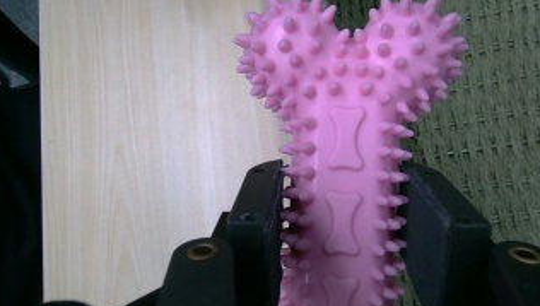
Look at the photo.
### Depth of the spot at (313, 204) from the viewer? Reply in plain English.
Close to 80 mm.

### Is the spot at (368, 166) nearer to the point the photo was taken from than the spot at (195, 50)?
Yes.

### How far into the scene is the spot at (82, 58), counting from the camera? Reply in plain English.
Around 344 mm.

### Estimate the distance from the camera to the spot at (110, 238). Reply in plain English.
The spot at (110, 238) sits about 302 mm away.

